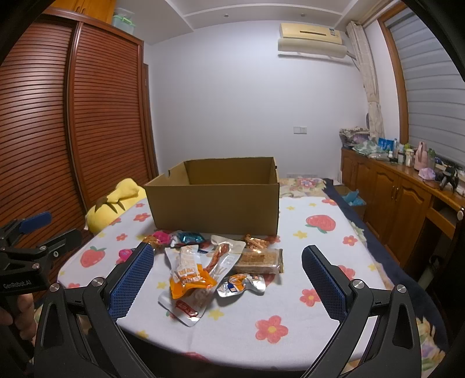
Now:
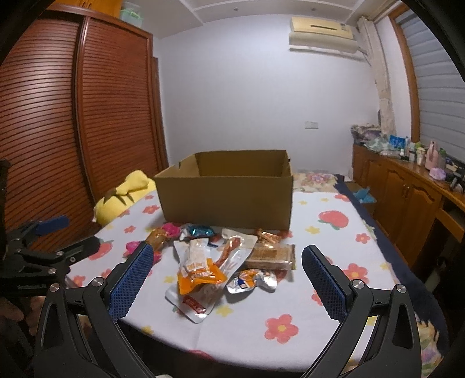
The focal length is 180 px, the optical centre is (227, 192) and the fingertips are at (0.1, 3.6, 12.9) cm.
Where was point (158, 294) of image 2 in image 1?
[151, 299]
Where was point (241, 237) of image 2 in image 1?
[229, 243]
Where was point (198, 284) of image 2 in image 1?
[189, 289]
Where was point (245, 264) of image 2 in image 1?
[234, 269]
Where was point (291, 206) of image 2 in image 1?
[278, 212]
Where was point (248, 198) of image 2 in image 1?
[236, 205]
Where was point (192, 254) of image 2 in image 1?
[183, 260]
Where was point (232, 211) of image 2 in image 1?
[221, 218]
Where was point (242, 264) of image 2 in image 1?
[231, 269]
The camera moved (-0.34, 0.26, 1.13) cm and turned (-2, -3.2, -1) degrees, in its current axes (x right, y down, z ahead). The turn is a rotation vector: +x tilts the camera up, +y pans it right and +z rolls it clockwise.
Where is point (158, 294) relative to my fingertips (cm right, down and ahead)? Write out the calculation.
Same point in image 1: (151, 299)
Lens distortion: too large to triangulate
Estimated depth ≈ 23.6 cm
Right of the camera ≈ -11.0 cm
Down from the camera ≈ 16.1 cm
From the fingertips = (right, down, depth) - fingertips = (-11.0, 16.1, 23.6) - (0.1, 3.6, 12.9) = (-11.1, 12.5, 10.7) cm
If I closed now, would that point be between the fingertips? no
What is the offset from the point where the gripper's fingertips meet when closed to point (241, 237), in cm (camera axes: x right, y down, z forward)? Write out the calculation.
Same point in image 1: (229, 243)
Lens distortion: small
Without the rotation = (229, 243) rotated by (2, 3.2, 1) degrees = (238, 236)
Disparity in x = 238 - 241 = -3 px, too small to triangulate
Estimated depth ≈ 30.3 cm
Right of the camera = (x - centre x) · depth / focal length = (241 - 227) · 30.3 / 180 = 2.4 cm
Down from the camera = (y - centre y) · depth / focal length = (237 - 192) · 30.3 / 180 = 7.6 cm
From the fingertips = (right, down, depth) - fingertips = (2.4, 7.6, 30.3) - (0.1, 3.6, 12.9) = (2.3, 4.0, 17.4) cm
If I closed now, would that point be between the fingertips? no
